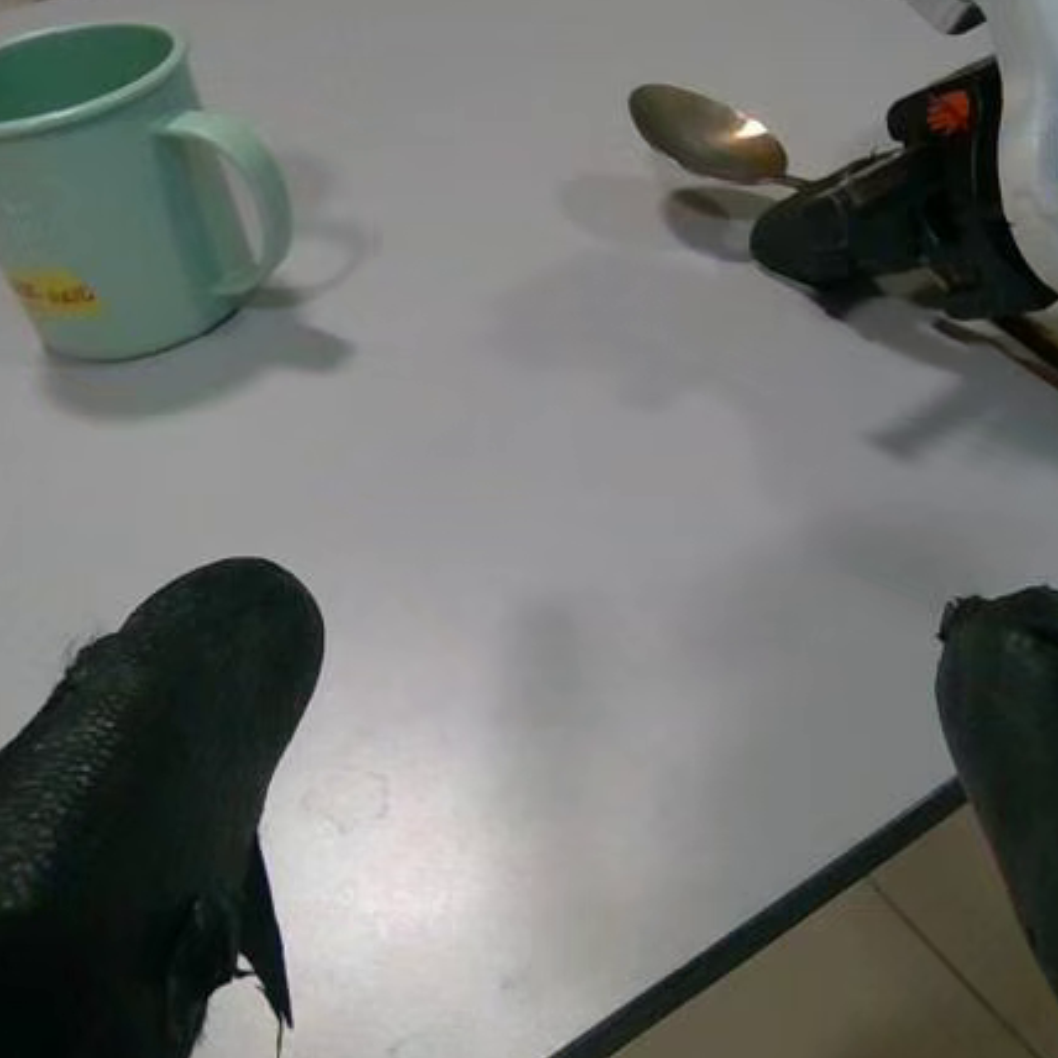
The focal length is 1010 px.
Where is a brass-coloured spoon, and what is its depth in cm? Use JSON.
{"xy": [713, 134], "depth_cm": 33.5}
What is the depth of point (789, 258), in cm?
30.6
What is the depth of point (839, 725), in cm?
20.3
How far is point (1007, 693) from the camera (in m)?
0.09
